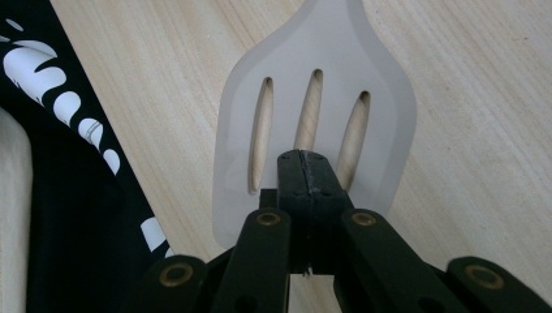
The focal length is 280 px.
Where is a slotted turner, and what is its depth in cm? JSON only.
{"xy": [324, 48], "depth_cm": 11.7}
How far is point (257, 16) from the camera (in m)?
0.12
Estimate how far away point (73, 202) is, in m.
0.16
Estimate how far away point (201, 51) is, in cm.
12.8
